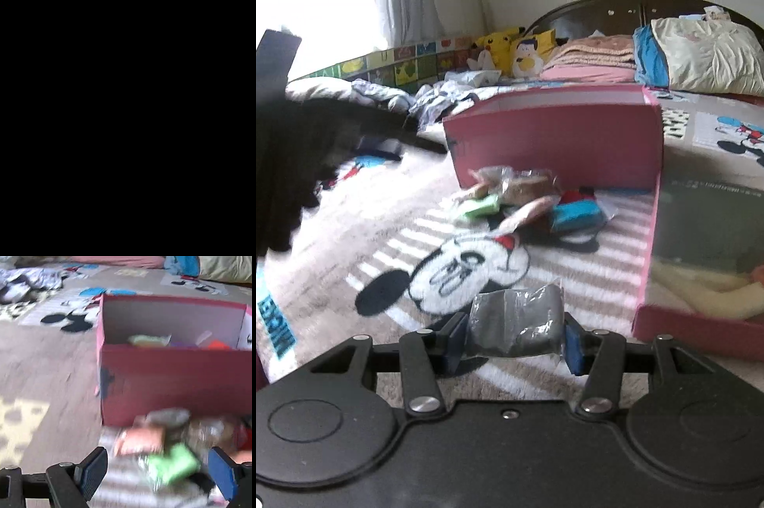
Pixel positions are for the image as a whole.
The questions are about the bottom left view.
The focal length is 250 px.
The longest measurement of the green packet seen at x=177, y=463 is around two inches.
Relative to the camera, the green packet seen at x=177, y=463 sits at a depth of ten inches.
